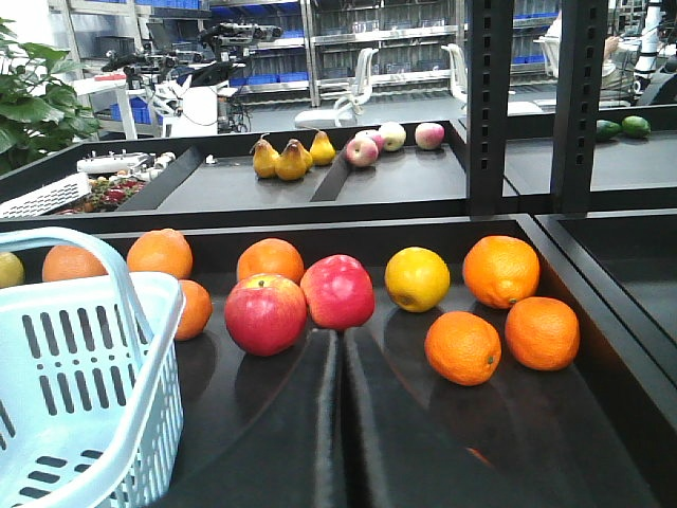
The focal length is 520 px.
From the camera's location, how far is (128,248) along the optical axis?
0.845 metres

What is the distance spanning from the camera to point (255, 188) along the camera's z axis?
128.7 centimetres

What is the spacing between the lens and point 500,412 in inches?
19.94

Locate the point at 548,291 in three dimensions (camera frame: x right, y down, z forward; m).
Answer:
(0.248, 0.059, 0.635)

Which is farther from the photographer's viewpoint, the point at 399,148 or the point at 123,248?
the point at 399,148

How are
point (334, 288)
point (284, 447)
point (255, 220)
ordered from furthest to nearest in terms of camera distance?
point (255, 220) → point (334, 288) → point (284, 447)

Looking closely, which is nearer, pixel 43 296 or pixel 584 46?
pixel 43 296

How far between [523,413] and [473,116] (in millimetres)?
437

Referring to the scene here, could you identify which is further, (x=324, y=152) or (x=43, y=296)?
(x=324, y=152)

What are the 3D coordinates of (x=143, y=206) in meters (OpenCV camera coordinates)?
(-0.438, -0.079, 1.170)

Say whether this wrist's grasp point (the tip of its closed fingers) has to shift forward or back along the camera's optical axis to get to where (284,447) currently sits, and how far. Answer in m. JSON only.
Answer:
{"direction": "back", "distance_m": 0.048}

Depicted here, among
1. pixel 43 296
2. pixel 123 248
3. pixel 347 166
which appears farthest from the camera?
pixel 347 166

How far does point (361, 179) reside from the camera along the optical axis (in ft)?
4.240

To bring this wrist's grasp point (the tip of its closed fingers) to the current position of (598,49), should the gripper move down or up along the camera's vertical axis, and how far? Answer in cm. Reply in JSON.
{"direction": "up", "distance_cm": 28.9}

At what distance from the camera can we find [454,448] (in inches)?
2.88

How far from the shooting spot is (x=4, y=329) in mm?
476

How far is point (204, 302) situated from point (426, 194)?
0.620 m

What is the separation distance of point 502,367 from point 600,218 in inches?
12.98

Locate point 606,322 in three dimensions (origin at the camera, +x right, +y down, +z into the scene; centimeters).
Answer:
(25.6, 7.7, 51.4)

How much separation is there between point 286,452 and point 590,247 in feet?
2.629

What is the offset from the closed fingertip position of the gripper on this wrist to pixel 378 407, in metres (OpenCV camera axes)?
(0.006, -0.004, -0.037)

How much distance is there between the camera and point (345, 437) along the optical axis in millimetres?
107

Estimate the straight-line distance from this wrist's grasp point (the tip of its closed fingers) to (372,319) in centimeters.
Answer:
56.8

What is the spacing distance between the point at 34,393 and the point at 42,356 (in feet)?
0.129

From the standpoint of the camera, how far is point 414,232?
0.809 metres

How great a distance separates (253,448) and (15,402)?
52.6cm

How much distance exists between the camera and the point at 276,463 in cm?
6.8
